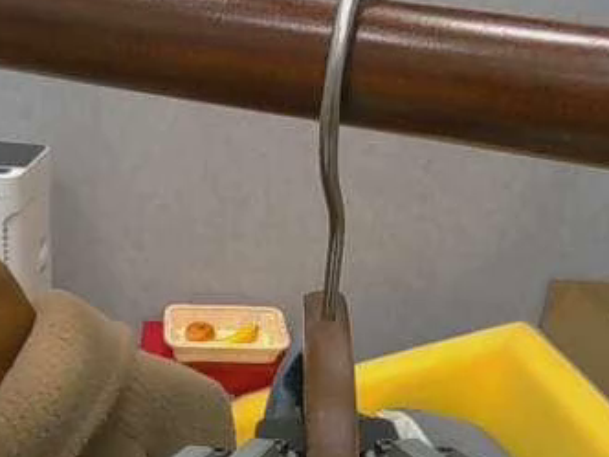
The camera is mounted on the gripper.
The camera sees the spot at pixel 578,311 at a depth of 6 ft.
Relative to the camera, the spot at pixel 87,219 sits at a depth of 6 ft.
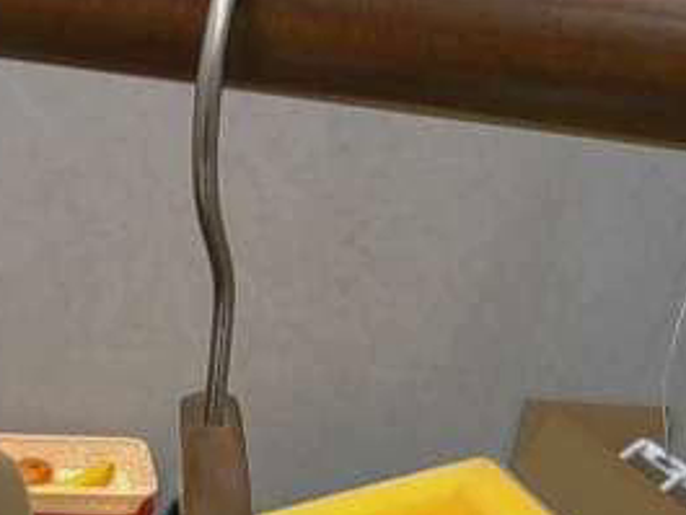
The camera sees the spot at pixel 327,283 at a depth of 6 ft.
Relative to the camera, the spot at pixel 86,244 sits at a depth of 6 ft.
